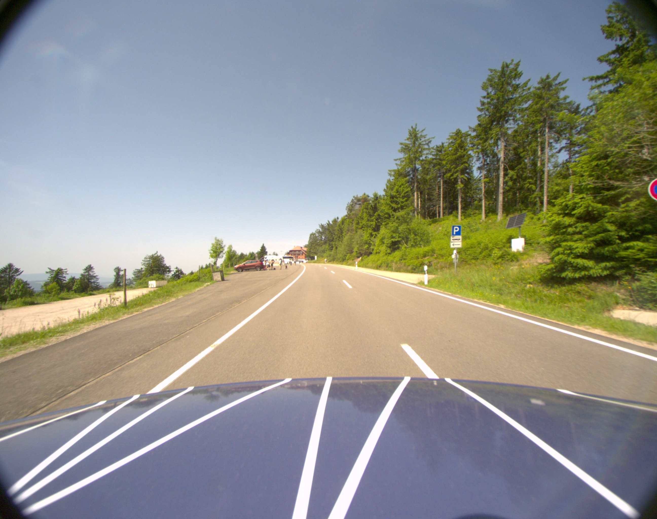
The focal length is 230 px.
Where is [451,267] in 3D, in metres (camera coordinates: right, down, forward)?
(11.08, 0.55, 21.08)

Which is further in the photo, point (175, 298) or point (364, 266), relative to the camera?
point (364, 266)

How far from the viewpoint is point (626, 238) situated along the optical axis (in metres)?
6.73

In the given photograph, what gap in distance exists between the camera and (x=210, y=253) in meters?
29.0

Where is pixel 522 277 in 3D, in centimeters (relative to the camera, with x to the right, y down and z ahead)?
(805, 65, 964)

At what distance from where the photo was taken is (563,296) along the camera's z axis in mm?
7489

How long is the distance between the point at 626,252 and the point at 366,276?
14.9m

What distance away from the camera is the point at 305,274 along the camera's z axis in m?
23.7

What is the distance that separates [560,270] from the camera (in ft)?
25.2

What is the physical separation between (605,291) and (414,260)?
21.0 m

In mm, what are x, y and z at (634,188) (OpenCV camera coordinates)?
(8633, -2095, 6545)

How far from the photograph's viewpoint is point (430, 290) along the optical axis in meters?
11.8

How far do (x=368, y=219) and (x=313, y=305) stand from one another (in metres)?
41.7

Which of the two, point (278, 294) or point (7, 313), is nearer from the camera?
point (278, 294)

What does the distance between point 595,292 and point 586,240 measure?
1644 millimetres

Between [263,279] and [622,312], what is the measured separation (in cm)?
1904

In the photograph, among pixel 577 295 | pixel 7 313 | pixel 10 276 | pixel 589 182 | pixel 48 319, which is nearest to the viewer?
pixel 577 295

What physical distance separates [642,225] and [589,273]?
1.79 metres

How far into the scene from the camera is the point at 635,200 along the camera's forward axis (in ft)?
23.3

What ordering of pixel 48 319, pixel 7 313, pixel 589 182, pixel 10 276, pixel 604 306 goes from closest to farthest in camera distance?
pixel 604 306 < pixel 589 182 < pixel 48 319 < pixel 7 313 < pixel 10 276

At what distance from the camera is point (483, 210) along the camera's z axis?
45.4 m

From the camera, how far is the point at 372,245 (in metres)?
46.8
